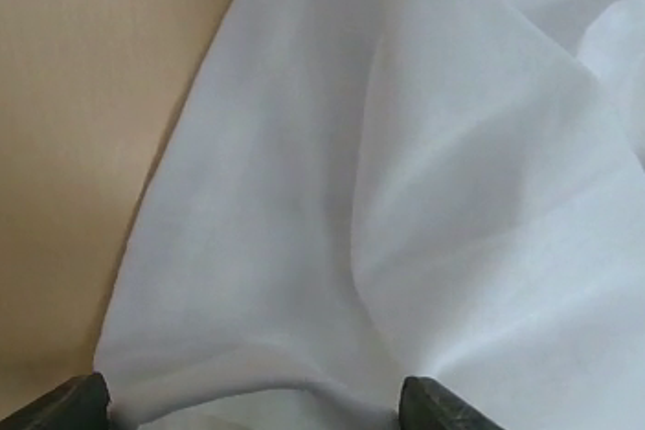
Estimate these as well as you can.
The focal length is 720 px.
Distance from the claw tips to the white cloth at pixel (509, 135) is estimated at 0.084 m.
